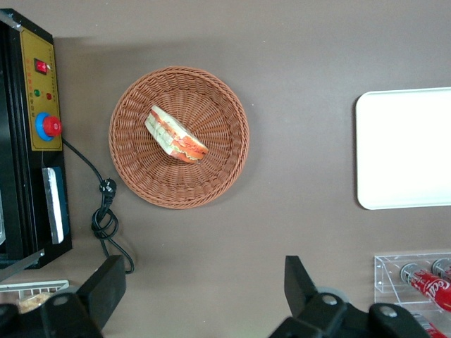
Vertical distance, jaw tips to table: 46.4 centimetres
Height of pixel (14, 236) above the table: 15.2 centimetres
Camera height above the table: 62.3 centimetres
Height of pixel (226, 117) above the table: 2.1 centimetres
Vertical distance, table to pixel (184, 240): 0.0 centimetres
